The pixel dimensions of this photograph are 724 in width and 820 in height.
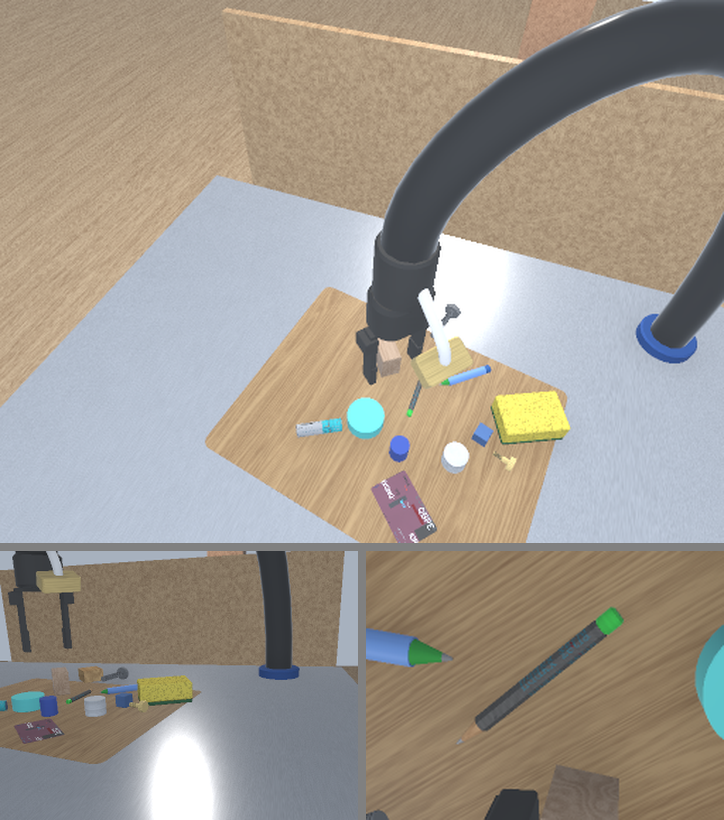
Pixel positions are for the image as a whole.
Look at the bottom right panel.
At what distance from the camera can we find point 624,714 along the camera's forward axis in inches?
8.24

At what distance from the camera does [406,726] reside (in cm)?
22.8

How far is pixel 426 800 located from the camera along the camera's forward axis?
0.239 m

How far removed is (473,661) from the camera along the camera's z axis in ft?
0.699

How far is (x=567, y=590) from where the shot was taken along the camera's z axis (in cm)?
19.8

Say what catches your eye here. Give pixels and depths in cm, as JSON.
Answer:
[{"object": "pencil", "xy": [546, 672], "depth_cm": 20.1}]

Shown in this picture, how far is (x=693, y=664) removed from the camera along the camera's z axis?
19.8 centimetres
